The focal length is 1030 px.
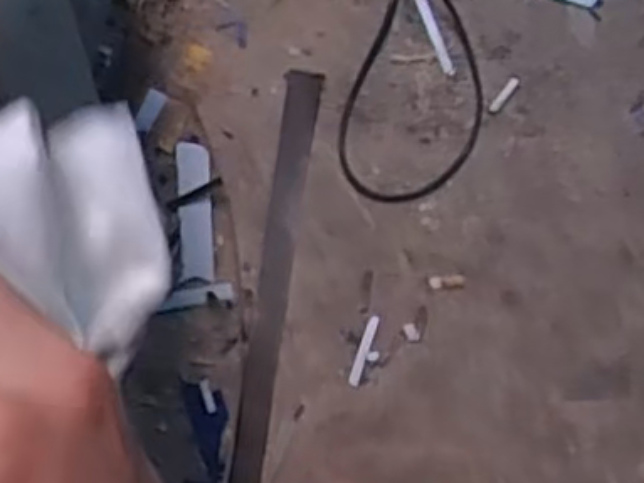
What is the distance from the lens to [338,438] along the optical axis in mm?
1111

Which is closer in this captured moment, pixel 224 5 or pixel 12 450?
pixel 12 450

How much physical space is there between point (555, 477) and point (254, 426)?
0.32m

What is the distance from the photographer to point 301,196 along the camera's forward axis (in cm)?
111.1

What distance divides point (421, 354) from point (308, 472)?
17.5 centimetres

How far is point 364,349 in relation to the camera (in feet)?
3.63

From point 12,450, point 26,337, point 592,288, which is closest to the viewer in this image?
point 12,450

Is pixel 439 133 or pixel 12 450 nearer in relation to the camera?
pixel 12 450

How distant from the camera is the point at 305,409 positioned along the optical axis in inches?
43.96

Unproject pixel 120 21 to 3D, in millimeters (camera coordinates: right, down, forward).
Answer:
(-215, -235, 1104)

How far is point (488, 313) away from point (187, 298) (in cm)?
32.3

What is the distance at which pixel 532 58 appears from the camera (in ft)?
3.55

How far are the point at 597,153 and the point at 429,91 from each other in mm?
187

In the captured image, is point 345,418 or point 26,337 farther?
point 345,418

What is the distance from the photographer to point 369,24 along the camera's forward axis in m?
1.10

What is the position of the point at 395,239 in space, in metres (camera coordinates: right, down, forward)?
(0.079, -0.002, 1.097)

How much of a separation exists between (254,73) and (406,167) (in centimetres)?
19.3

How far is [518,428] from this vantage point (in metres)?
1.09

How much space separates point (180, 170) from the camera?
3.704 ft

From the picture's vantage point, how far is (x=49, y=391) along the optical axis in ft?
0.80

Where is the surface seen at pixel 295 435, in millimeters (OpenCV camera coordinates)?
(-29, 208, 1117)

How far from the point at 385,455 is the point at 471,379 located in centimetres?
12.2

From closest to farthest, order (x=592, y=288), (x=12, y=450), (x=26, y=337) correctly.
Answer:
(x=12, y=450) < (x=26, y=337) < (x=592, y=288)
